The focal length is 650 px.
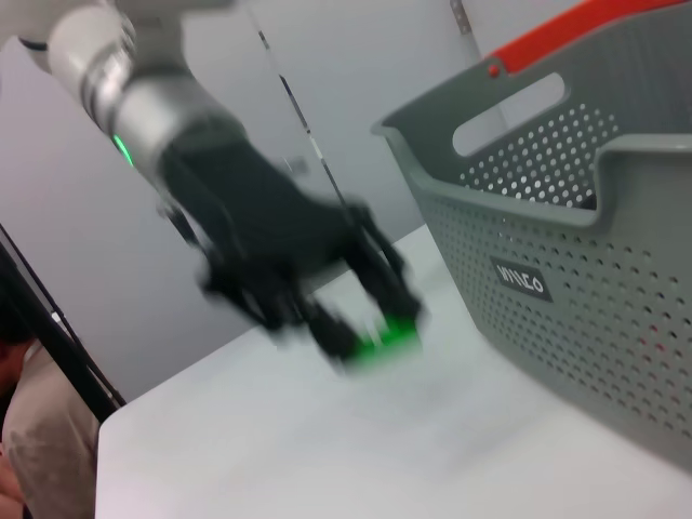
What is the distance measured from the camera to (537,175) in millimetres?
552

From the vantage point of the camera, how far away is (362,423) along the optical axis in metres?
0.51

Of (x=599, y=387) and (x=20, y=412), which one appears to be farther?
(x=20, y=412)

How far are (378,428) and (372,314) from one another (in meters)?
0.18

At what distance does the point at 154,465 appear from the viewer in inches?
23.52

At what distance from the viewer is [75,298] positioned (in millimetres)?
843

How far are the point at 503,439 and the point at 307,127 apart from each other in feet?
1.73

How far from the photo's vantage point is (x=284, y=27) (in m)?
0.79

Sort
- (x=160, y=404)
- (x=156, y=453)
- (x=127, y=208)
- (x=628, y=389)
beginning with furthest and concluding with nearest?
(x=127, y=208)
(x=160, y=404)
(x=156, y=453)
(x=628, y=389)

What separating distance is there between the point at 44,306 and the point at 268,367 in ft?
1.76

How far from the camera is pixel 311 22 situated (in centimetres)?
79.3

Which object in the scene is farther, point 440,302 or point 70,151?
point 70,151

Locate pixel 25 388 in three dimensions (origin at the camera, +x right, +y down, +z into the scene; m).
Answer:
(-0.619, 0.239, 1.252)

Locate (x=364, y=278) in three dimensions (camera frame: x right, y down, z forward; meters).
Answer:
(0.007, 0.009, 0.381)

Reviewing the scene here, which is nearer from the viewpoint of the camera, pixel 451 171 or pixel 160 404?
pixel 451 171

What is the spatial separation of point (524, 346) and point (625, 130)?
23.9cm

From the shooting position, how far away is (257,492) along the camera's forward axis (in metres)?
0.49

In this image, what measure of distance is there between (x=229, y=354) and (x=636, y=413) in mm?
487

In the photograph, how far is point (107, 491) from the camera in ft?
1.96

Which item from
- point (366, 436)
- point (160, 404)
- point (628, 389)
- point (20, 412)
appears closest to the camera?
point (628, 389)

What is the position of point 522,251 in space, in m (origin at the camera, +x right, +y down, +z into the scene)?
(0.091, -0.006, 0.352)

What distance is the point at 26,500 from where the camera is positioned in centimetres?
120.1

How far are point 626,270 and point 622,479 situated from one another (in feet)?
0.45
